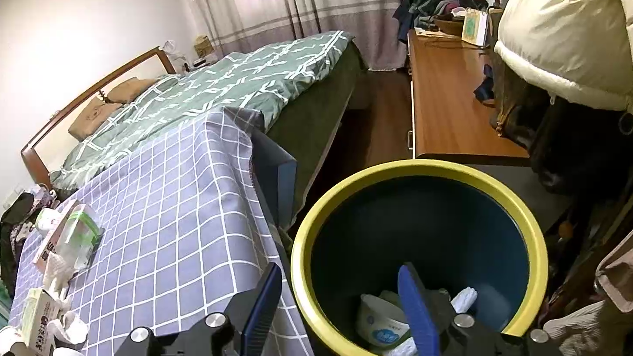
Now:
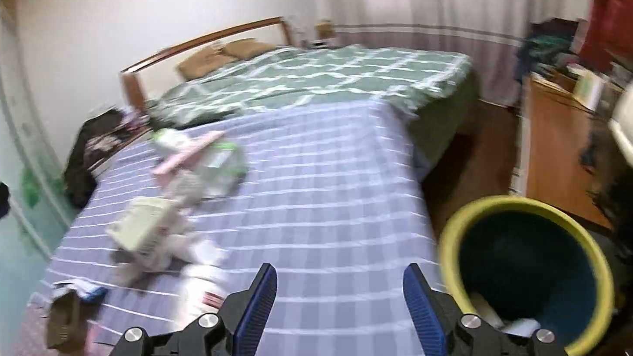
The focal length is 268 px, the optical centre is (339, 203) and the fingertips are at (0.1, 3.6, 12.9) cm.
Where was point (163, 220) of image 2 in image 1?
[39, 310]
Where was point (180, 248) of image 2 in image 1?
[57, 333]
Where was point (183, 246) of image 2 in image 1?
[59, 330]
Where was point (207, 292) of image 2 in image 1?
out of view
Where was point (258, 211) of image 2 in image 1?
[110, 273]
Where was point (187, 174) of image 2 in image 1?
[53, 255]
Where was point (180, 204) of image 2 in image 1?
[55, 286]
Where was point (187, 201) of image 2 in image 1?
[61, 282]
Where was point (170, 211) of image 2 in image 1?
[41, 300]
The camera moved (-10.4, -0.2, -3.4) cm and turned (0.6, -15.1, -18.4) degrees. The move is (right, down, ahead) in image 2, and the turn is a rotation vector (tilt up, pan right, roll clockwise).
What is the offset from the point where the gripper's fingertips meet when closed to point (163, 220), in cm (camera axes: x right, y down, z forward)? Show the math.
Same point in image 1: (39, 310)
Lens distortion: too large to triangulate
Depth by eye ≈ 22.3 cm
Right of the camera ≈ -17.4 cm
Down from the camera ≈ 1.7 cm
Offset = (right, down, depth) - fingertips = (-17.4, 1.7, 22.3) - (0.1, 3.6, 12.9) = (-17.5, -1.9, 9.4) cm
Between the fingers? no
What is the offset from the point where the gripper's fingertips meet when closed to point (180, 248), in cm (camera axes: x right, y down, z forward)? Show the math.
Same point in image 1: (57, 333)
Lens distortion: too large to triangulate
Depth by eye ≈ 23.3 cm
Right of the camera ≈ -16.1 cm
Down from the camera ≈ 4.6 cm
Offset = (right, down, depth) - fingertips = (-16.1, 4.6, 23.3) - (0.1, 3.6, 12.9) = (-16.2, 1.0, 10.4) cm
Between the fingers? no
